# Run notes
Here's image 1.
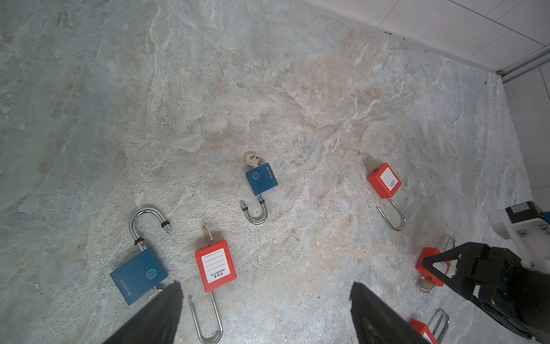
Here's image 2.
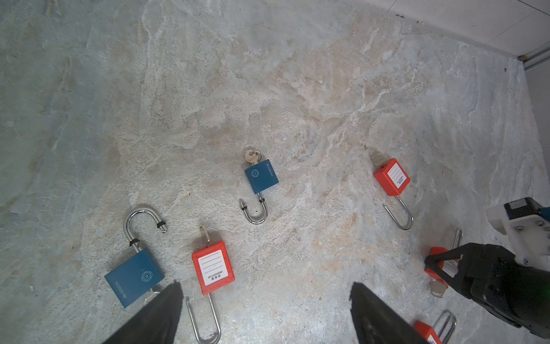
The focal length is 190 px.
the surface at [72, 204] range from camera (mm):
215
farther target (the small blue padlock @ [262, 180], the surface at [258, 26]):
surface at [258, 26]
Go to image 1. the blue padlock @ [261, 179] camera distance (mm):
275
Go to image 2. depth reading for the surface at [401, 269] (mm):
313
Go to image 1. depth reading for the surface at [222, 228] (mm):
260
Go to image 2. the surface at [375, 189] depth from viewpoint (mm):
324
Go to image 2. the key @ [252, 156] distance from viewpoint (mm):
271
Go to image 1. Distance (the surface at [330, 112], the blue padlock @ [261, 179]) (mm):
185
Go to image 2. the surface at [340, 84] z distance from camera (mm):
339
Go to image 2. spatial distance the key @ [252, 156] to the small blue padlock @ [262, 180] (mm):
35
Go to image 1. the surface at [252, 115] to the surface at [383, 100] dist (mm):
284
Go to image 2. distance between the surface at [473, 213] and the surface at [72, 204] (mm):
645
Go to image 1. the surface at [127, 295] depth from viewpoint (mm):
206
